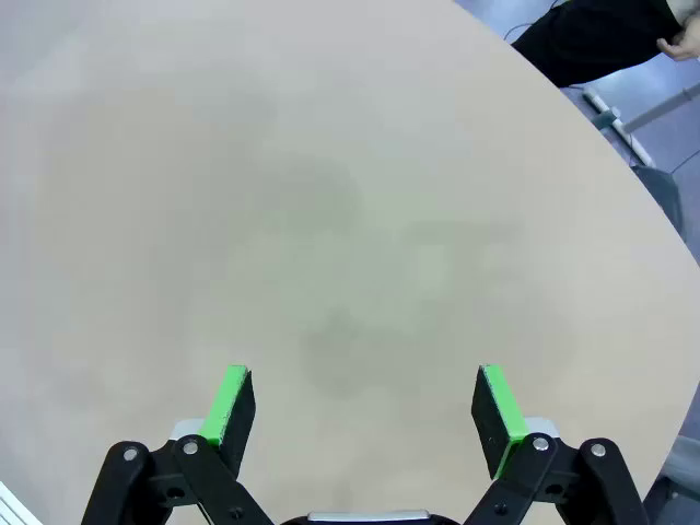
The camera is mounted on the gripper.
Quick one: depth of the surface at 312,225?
Roughly 26.5 cm.
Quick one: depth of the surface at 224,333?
Roughly 24.7 cm.
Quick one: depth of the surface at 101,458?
Roughly 21.8 cm.
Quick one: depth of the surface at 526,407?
Roughly 27.8 cm.
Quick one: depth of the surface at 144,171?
Roughly 24.9 cm.
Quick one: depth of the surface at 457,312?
Roughly 27.7 cm.
